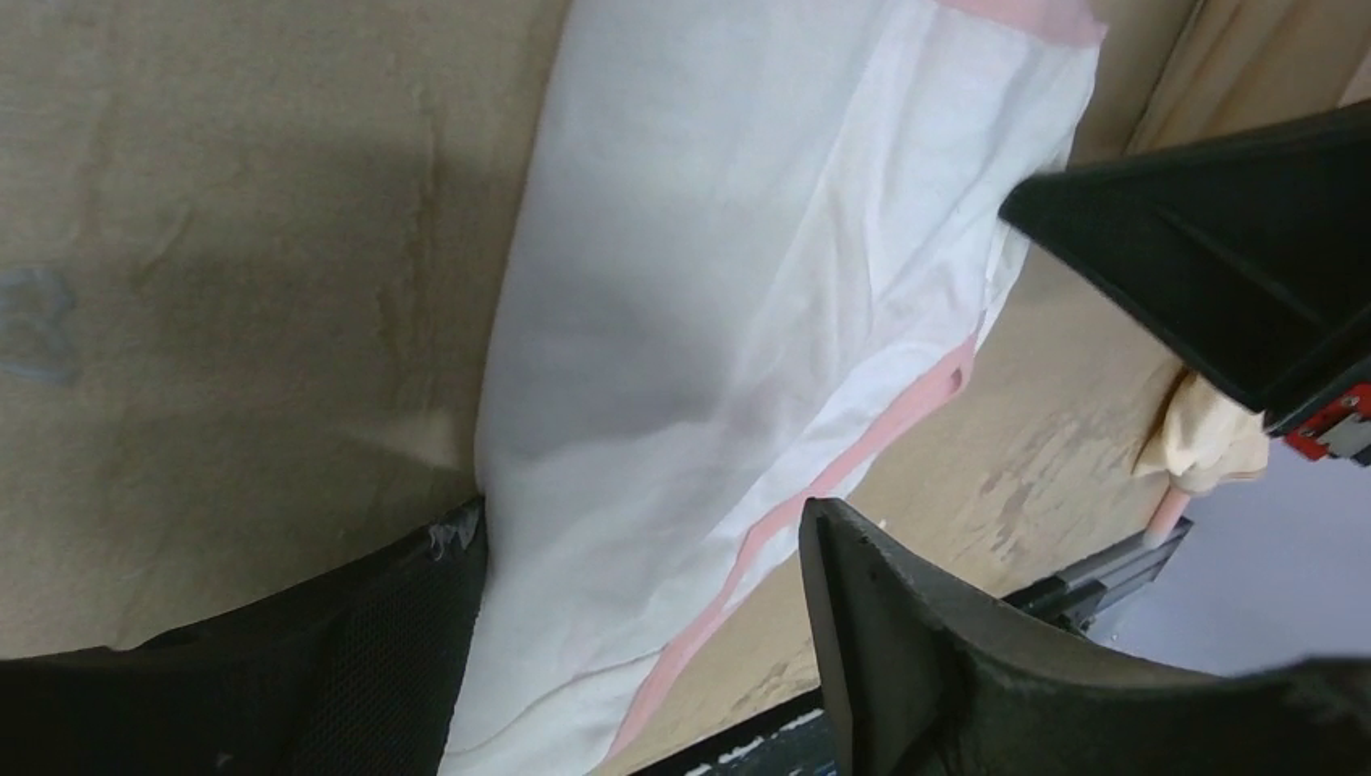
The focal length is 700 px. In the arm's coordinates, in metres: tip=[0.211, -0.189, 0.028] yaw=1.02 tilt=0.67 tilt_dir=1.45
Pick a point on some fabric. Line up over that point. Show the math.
Fabric: pixel (768, 257)
Where the gripper would land: (619, 471)
Offset right in the image ≈ 0.041 m
Offset up in the image ≈ 0.043 m
Image right, in the arm's axes = (cos(yaw), sin(yaw)) = (cos(1.02), sin(1.02)) = (0.523, 0.852)
Image up, in the arm's axes = (-sin(yaw), cos(yaw)) = (-0.852, 0.523)
Move = offset right × image right + offset up × image up = 0.041 × (0.523, 0.852) + 0.043 × (-0.852, 0.523) = (-0.015, 0.057) m
Goal = tip + move = (0.211, -0.189) + (-0.015, 0.057) = (0.196, -0.132) m
Length of the move = √((-0.015)² + 0.057²) = 0.059 m
Lined up before moving (within 0.02 m)? 0.059 ≥ 0.02, so no
